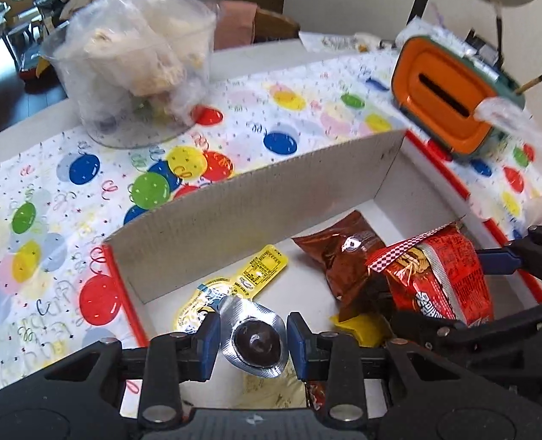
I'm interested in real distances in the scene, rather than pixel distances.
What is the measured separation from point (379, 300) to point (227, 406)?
0.14 m

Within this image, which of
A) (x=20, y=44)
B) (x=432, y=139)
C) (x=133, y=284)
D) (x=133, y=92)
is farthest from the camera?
(x=20, y=44)

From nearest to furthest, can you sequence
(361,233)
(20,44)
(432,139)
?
(361,233), (432,139), (20,44)

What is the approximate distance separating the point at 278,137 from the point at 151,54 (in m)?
0.19

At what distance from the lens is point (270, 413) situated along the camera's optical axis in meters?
0.06

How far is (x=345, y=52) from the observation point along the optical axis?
1.940 ft

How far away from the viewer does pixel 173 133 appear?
385 mm

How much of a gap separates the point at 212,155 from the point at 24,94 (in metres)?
2.26

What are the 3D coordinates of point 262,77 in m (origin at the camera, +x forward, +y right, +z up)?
(0.493, -0.012, 0.237)

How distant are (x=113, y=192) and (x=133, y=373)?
0.939 feet

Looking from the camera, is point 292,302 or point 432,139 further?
point 432,139

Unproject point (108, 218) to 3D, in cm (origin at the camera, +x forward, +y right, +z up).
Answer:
(30.9, -17.2, 0.3)

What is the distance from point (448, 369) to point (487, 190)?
1.404 ft

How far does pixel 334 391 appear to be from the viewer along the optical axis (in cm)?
6.7

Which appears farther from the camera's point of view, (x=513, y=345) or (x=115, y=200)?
(x=115, y=200)

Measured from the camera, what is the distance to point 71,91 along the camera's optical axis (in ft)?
1.04

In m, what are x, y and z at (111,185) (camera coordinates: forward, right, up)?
(0.333, -0.182, 0.043)

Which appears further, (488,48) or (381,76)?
(381,76)

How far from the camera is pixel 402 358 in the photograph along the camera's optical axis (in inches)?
3.18

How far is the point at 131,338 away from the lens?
9.52 inches

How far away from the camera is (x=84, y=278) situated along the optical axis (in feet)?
0.87

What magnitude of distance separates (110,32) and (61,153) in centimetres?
19.6

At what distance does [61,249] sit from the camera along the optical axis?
0.28 m
